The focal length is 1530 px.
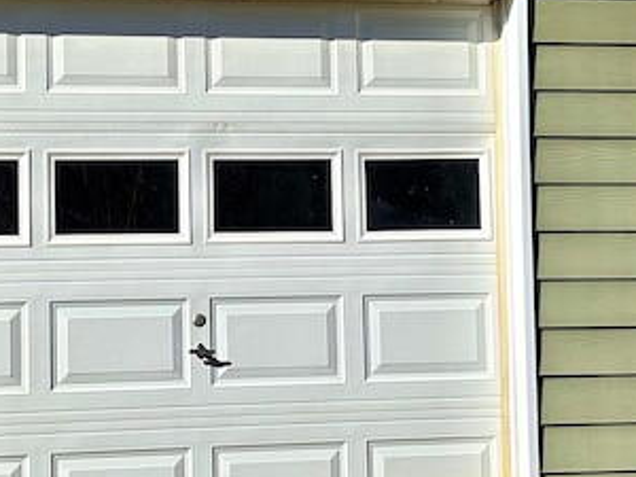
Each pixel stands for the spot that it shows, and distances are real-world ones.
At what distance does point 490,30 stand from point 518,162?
598 millimetres

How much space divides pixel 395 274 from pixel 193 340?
35.4 inches

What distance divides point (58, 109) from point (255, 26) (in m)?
0.89

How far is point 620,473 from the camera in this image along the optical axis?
255 inches

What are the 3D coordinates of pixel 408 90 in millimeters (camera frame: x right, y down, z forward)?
(380, -628, 6460)

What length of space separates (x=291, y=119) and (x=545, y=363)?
1.46 metres

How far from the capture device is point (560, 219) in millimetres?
6434

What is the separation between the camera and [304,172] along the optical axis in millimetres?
6362

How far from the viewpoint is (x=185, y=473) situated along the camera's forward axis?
6.17 m

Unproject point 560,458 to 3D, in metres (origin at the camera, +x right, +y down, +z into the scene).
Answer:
(1.00, 0.90, 6.42)

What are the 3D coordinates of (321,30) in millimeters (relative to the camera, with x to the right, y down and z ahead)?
(14, -868, 6358)

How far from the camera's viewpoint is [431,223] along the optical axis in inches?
256

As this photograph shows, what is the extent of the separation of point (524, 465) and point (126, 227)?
191cm

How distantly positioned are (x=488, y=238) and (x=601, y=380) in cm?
74

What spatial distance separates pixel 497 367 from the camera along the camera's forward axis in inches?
256

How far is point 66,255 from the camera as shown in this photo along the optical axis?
6.06 metres

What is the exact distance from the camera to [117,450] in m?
6.09

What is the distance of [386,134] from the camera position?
21.1ft
